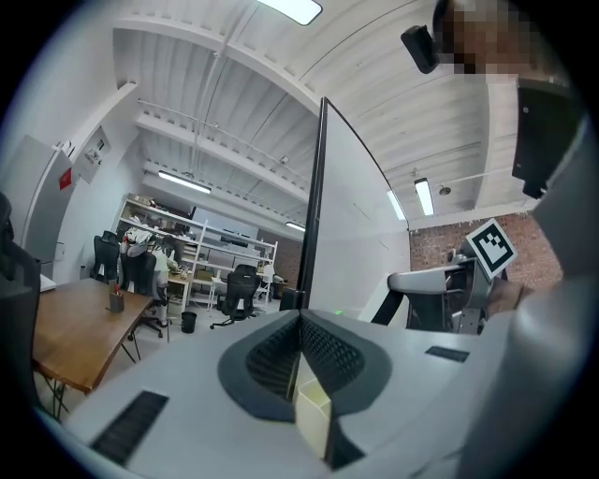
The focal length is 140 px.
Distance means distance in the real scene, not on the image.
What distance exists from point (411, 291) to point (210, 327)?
10.548 feet

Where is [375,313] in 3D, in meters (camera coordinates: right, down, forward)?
(0.102, 0.104, 0.166)

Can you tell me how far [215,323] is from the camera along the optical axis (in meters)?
2.413

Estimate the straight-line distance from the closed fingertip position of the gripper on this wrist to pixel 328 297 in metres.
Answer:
0.163

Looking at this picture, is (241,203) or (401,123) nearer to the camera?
(401,123)

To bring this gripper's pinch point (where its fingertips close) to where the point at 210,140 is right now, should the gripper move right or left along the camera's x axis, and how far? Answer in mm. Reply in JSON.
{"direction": "left", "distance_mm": 1661}

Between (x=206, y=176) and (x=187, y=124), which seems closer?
(x=187, y=124)

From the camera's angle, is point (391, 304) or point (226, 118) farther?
point (226, 118)

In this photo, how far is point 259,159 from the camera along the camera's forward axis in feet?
8.279

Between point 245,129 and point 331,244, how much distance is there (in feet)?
8.292

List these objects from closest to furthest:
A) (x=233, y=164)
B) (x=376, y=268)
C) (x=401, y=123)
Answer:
(x=376, y=268) < (x=401, y=123) < (x=233, y=164)

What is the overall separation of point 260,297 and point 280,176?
415.9cm

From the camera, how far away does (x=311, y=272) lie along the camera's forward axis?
9.22 inches

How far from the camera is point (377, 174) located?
0.625 meters

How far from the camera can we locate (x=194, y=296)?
3.198 meters

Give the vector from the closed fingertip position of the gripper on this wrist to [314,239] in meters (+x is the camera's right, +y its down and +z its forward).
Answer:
(0.017, -0.051, 0.140)

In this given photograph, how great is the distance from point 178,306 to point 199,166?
126.69 inches

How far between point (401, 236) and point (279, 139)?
224.3 cm

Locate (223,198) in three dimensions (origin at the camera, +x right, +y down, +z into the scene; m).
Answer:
(-2.369, -1.193, 3.929)

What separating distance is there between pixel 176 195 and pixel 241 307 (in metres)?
3.777

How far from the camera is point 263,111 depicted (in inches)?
60.99

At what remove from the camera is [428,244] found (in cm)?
295.8

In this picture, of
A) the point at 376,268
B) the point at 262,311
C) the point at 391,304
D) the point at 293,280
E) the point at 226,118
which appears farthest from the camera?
the point at 293,280

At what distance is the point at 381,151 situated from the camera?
6.301 feet

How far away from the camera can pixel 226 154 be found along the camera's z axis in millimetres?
2207

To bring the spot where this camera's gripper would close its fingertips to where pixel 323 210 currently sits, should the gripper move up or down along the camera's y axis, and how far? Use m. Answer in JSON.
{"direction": "up", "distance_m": 0.107}

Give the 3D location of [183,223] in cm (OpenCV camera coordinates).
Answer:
(-312.4, -39.1, 314.5)
